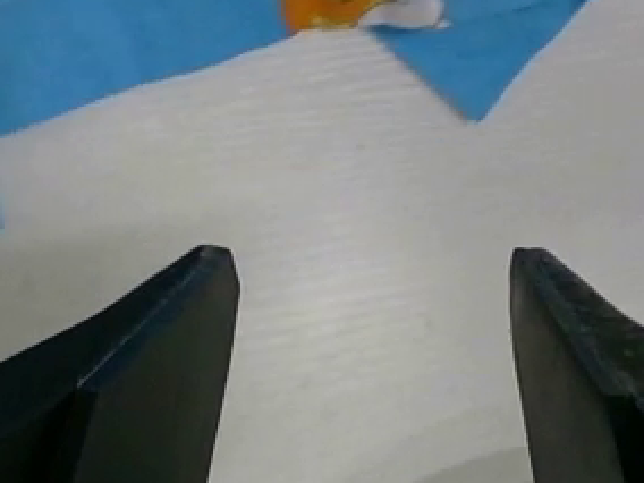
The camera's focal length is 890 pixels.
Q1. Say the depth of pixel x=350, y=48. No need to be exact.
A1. 235 millimeters

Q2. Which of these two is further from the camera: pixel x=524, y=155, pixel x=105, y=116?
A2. pixel x=524, y=155

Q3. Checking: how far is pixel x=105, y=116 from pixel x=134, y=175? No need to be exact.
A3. 18 millimeters

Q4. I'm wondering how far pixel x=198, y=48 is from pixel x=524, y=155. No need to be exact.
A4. 105 millimeters

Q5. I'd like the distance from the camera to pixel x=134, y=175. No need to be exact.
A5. 234 millimeters

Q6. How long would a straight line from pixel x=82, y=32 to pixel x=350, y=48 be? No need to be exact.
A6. 68 millimeters

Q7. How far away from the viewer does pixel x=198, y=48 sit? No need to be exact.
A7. 222 millimeters

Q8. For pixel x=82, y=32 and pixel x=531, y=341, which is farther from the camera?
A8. pixel x=82, y=32

